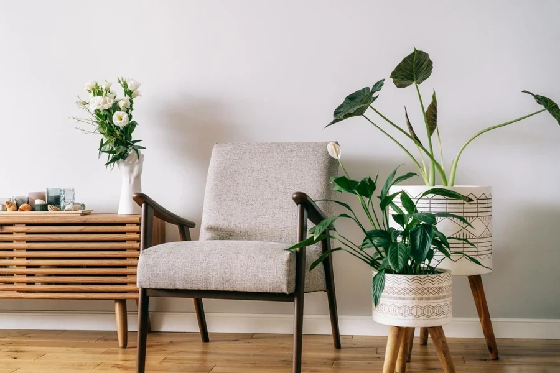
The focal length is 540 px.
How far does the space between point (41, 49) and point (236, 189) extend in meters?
1.30

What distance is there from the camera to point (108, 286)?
2.35 meters

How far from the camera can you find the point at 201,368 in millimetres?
2068

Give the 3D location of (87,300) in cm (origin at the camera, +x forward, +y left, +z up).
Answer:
(270, 95, -56)

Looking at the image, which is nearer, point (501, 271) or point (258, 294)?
point (258, 294)

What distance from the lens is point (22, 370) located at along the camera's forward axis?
2059 mm

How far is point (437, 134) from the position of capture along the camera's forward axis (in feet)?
8.21

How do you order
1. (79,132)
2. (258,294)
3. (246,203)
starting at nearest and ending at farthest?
(258,294) < (246,203) < (79,132)

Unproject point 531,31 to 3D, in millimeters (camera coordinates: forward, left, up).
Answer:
(2451, -1132, 698)

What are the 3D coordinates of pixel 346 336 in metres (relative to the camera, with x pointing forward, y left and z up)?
(2.53, -0.31, -0.70)

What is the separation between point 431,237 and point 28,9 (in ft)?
7.64

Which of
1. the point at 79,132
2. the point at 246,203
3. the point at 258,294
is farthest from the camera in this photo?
the point at 79,132

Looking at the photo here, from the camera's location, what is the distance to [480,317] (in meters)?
2.17

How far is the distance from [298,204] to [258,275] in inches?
10.7

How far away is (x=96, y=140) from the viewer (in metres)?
2.74

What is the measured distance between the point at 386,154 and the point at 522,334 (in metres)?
1.02

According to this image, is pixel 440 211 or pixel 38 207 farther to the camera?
pixel 38 207

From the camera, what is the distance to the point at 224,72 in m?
2.65

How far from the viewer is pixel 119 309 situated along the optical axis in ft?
7.85

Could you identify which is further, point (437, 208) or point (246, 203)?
point (246, 203)

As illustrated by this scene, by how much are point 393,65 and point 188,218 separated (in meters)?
1.23

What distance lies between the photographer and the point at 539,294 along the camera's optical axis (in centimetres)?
246

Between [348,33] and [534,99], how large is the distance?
889 millimetres
